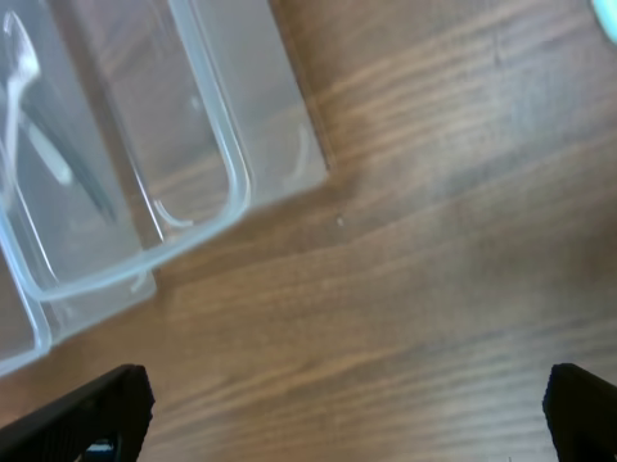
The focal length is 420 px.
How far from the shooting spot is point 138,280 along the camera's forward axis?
370 mm

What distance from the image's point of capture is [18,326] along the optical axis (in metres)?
0.485

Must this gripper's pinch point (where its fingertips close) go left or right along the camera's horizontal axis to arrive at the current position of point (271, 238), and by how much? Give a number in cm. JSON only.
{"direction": "left", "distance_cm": 3.2}

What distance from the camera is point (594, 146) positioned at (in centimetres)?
18.3

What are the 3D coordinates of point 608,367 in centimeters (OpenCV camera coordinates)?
(15.1, 6.9, 19.6)

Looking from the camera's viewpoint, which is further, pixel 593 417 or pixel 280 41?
pixel 280 41

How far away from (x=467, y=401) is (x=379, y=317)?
7.0cm

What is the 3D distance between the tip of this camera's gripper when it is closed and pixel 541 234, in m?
0.157

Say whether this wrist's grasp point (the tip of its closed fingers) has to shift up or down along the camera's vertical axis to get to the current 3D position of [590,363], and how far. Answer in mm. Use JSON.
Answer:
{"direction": "down", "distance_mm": 34}

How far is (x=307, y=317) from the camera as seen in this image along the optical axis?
0.285 metres

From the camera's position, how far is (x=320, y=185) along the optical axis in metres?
0.262

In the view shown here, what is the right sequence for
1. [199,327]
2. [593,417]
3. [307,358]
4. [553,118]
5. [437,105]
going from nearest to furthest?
[593,417] → [553,118] → [437,105] → [307,358] → [199,327]

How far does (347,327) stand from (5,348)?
45.1 cm

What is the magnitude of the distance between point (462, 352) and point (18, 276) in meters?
0.456

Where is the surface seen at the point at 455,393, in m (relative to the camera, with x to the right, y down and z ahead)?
(0.088, 0.097, 0.241)

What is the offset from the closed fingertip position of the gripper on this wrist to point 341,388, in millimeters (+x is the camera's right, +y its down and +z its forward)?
(15, 72, 187)

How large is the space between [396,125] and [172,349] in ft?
0.866

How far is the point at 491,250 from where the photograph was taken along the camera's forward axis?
0.216m

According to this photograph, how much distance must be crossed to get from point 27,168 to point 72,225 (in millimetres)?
78

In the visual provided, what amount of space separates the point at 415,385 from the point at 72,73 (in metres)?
0.363

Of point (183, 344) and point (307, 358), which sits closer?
point (307, 358)

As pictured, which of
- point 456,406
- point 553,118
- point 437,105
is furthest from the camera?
point 456,406

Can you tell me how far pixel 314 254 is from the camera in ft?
0.897

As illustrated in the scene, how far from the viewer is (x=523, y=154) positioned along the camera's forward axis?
0.654ft

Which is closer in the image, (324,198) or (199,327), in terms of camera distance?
(324,198)

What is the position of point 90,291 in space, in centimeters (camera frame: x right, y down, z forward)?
(-20.3, 5.7, 40.8)

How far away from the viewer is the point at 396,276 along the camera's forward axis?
24.7 cm
